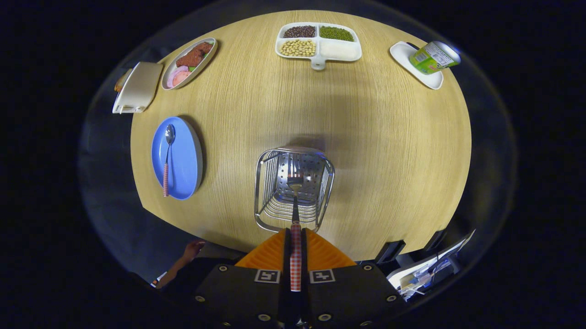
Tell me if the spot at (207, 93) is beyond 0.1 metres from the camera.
Yes.
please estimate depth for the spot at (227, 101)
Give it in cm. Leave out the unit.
22.4
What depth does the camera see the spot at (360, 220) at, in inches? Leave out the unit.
9.4
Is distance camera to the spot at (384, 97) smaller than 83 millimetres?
No.
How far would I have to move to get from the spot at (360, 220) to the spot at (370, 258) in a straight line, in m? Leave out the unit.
0.149
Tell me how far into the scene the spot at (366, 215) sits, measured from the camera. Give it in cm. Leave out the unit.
23.5
